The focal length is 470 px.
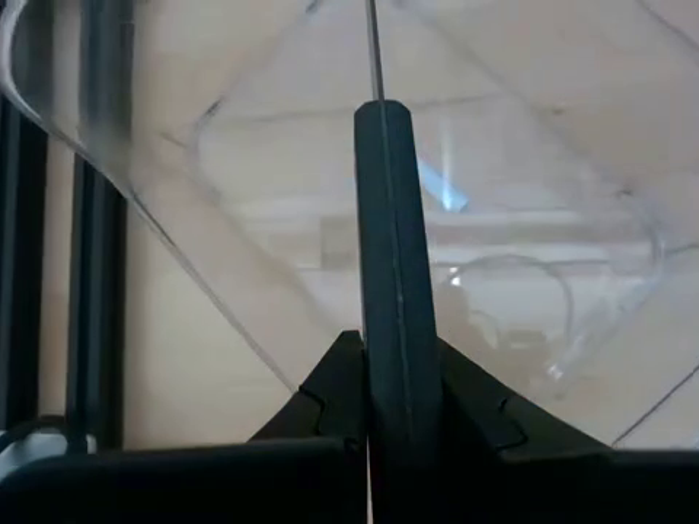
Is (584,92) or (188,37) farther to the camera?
(188,37)

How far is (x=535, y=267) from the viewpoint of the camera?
21.6 centimetres

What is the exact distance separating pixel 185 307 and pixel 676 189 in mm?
242

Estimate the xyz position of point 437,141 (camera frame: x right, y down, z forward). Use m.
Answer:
(0.043, -0.058, 0.230)

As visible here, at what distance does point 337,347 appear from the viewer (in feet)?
0.310

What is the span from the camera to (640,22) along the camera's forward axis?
0.216m

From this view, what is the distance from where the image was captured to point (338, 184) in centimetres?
23.9

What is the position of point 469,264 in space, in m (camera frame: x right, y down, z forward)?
(0.056, 0.001, 0.222)

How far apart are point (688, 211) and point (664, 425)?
9.3cm

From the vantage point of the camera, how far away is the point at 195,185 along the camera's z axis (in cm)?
25.5

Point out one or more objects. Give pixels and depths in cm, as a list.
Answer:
- black-handled knife (385, 219): 8.3 cm

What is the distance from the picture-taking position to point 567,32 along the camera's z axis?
0.728 ft

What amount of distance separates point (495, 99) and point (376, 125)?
157 millimetres

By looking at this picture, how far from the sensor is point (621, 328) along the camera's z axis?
20.7 centimetres

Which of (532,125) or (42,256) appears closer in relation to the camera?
(532,125)

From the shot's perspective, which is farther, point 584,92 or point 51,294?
point 51,294

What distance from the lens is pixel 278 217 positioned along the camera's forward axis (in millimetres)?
244
